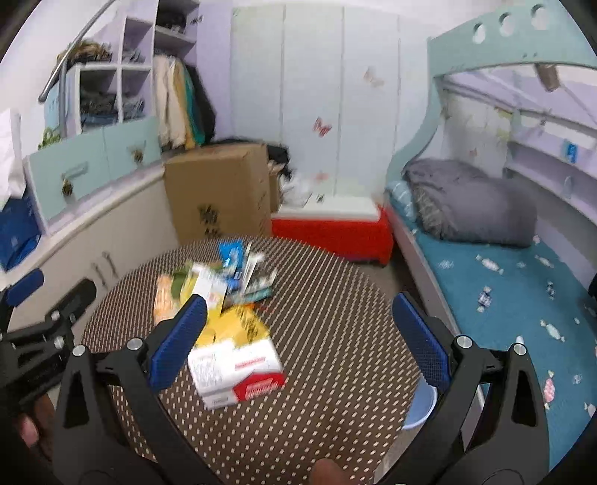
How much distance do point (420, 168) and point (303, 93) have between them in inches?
37.01

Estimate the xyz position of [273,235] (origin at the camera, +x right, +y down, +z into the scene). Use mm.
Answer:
(-169, 31, 1457)

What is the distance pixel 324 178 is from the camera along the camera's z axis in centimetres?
164.8

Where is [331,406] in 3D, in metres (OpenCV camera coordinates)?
(0.038, 0.210, 0.214)

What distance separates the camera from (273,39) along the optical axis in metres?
1.173

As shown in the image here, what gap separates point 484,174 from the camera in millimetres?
1249

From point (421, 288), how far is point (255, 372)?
3.139ft

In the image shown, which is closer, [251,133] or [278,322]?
[278,322]

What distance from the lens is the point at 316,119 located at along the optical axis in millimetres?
1449

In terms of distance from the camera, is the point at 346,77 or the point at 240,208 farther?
the point at 346,77

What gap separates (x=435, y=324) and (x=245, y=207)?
3.267 ft

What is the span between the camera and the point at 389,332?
308 millimetres

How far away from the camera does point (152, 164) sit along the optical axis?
98.3 centimetres

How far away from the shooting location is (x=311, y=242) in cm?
147.6

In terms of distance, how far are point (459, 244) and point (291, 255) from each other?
100.7 centimetres

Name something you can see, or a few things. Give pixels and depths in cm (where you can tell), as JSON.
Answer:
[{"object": "white-and-red cardboard box", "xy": [237, 368], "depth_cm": 22.3}, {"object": "light blue plastic bin", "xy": [424, 405]}]

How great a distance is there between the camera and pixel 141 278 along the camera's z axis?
0.409m

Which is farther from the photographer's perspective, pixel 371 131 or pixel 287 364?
pixel 371 131
